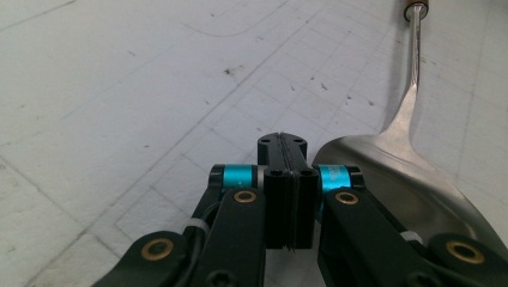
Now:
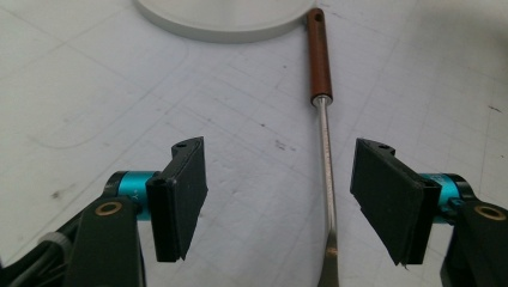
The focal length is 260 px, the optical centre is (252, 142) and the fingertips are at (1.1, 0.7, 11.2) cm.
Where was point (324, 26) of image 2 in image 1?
out of view
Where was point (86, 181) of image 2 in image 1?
[252, 64]
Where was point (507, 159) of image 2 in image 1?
out of view
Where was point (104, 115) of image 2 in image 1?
[249, 15]
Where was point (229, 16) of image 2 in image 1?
out of view
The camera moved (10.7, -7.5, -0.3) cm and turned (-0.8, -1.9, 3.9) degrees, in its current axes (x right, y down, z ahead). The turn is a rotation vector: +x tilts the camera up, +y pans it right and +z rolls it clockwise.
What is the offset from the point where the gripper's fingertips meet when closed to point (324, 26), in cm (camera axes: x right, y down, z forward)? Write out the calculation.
In image 1: out of view, so can't triangulate
Estimated depth ≈ 24.8 cm
Right of the camera = (x − centre x) × depth ÷ focal length = (324 − 252) × 24.8 ÷ 260 = 6.9 cm
Down from the camera = (y − centre y) × depth ÷ focal length = (26 − 142) × 24.8 ÷ 260 = -11.1 cm
From the fingertips = (right, down, depth) − fingertips = (6.9, -11.1, 24.8) − (1.1, 0.7, 11.2) = (5.8, -11.8, 13.6) cm
Between the fingers? no
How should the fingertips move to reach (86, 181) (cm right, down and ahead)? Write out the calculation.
In image 1: (252, 64)
Lens distortion: small
With the camera's turn undone = (252, 64) rotated by (0.8, 1.9, -3.9) degrees = (255, 60)
Disparity in x = 255 − 86 = 169 px
Pixels from centre = 255 − 252 = 3 px
Depth = (focal length × move right − pixels from centre × move ahead) ÷ disparity = (260 × 10.7 − 3 × (-0.3)) ÷ 169 = (2782 − (-0.9)) ÷ 169 = 2782.9 ÷ 169 = 16.5 cm
Right of the camera = (x − centre x) × depth ÷ focal length = (86 − 252) × 16.5 ÷ 260 = -10.5 cm
Down from the camera = (y − centre y) × depth ÷ focal length = (181 − 142) × 16.5 ÷ 260 = 2.5 cm
From the fingertips = (right, down, depth) − fingertips = (-10.5, 2.5, 16.5) − (1.1, 0.7, 11.2) = (-11.6, 1.8, 5.3) cm
Between the fingers? no
